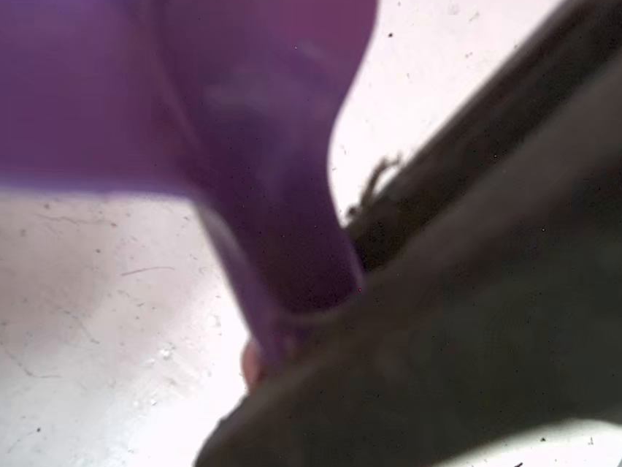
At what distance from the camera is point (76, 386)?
0.132m

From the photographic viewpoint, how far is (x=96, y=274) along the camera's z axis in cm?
13.1

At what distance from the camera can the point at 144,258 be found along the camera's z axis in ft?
0.447

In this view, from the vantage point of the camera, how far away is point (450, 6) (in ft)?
0.563

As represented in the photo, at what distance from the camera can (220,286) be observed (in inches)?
5.76

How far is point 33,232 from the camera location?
124mm

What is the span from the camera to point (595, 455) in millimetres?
248

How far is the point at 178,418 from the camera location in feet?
0.477
